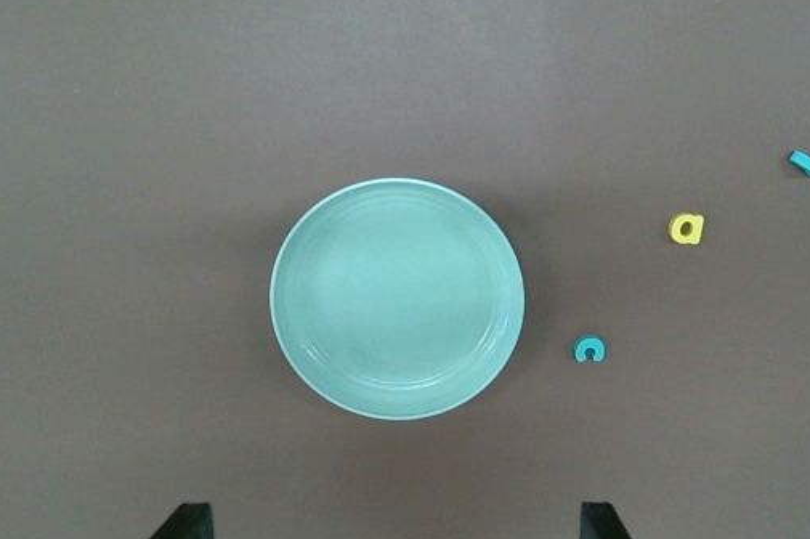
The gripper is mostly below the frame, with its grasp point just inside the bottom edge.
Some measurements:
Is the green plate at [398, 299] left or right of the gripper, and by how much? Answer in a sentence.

The TCP must translate sideways to align with the green plate at [398, 299], by 2.2 centimetres left.

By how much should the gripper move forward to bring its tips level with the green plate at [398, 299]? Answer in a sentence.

To be level with the green plate at [398, 299], the gripper must still advance 34.3 centimetres.

